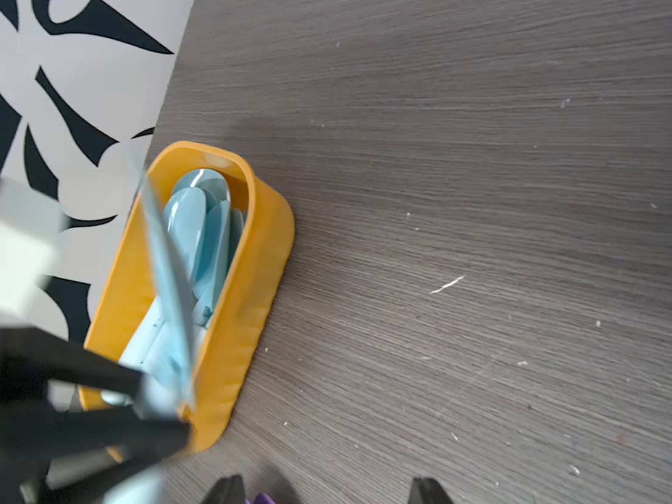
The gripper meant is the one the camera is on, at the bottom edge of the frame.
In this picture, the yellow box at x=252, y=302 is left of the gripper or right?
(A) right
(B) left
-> (B) left
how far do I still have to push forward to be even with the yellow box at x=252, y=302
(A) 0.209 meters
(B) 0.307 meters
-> (A) 0.209 meters
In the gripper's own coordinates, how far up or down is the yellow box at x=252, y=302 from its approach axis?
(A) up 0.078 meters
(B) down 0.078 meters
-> (B) down 0.078 meters
